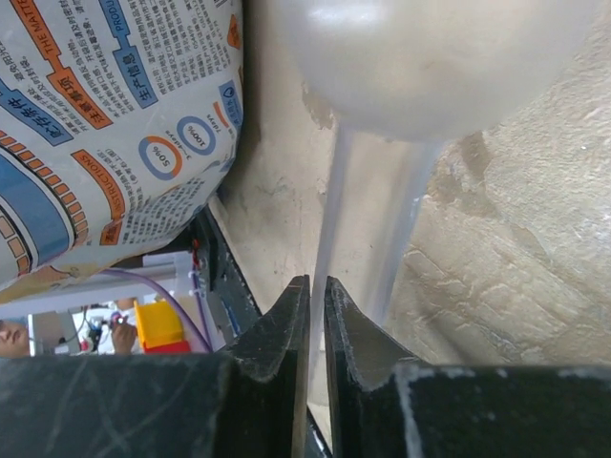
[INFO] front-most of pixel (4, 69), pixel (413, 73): pixel (413, 73)
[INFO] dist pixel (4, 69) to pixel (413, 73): 17 cm
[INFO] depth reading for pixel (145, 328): 83 cm
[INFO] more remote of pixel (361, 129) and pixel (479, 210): pixel (361, 129)
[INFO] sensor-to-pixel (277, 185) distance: 27 cm
